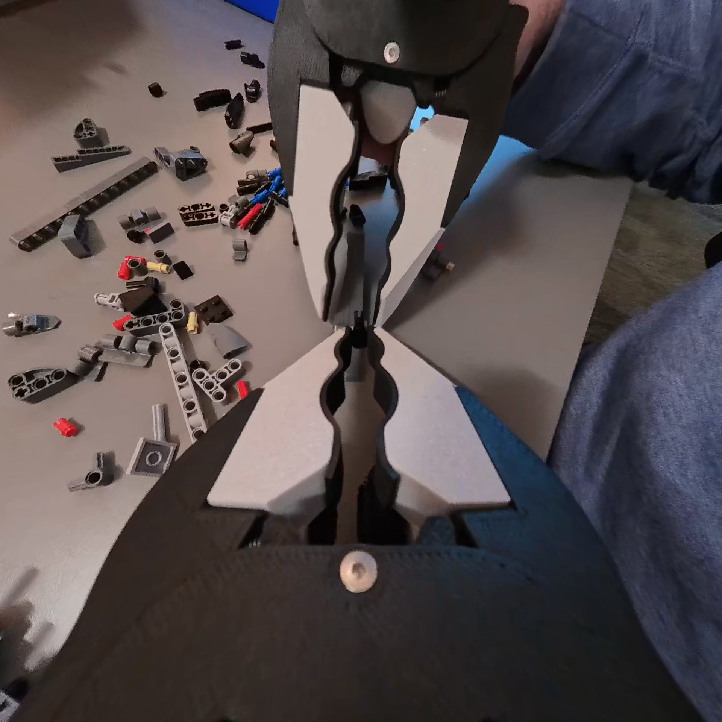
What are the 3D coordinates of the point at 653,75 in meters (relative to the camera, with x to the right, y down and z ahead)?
(0.198, -0.193, 0.205)

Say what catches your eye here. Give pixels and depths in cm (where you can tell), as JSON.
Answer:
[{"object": "grey table", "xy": [508, 312], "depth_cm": 20.7}, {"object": "small black pin", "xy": [357, 338]}]

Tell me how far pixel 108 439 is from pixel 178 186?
0.182 metres

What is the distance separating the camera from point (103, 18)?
30.1cm

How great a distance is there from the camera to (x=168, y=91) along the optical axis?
0.870 ft

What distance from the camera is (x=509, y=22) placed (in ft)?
0.350

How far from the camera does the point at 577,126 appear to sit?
0.751ft

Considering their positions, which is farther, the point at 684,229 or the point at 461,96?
the point at 684,229

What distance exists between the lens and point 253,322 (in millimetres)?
184

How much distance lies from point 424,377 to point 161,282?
178 mm

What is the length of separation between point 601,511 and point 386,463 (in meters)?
0.176

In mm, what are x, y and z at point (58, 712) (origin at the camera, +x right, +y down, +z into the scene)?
(-37, 43, 37)

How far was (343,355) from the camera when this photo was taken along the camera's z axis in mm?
120

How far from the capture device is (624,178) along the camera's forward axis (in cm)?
28.7

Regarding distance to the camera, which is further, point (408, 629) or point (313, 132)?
point (313, 132)

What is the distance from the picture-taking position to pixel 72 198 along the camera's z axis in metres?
0.208

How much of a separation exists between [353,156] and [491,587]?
15.1 centimetres
